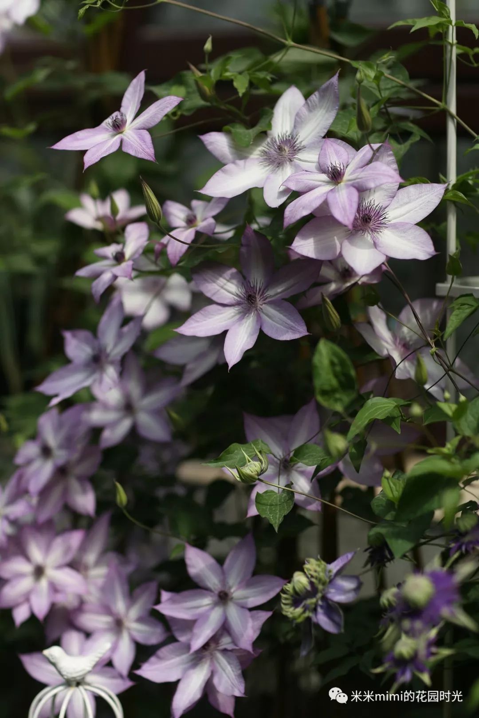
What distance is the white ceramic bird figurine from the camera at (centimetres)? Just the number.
88.9
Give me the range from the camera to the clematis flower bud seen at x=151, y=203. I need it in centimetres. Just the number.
89.2
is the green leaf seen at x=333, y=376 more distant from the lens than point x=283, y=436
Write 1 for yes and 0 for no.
0
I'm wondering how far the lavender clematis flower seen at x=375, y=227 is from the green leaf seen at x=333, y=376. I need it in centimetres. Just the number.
14.3
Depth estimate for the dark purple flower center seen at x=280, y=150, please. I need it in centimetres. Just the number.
94.0
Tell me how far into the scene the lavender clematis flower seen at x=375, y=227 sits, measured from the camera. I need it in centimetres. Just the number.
87.9
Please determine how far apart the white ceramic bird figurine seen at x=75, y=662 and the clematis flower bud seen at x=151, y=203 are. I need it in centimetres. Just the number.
39.1
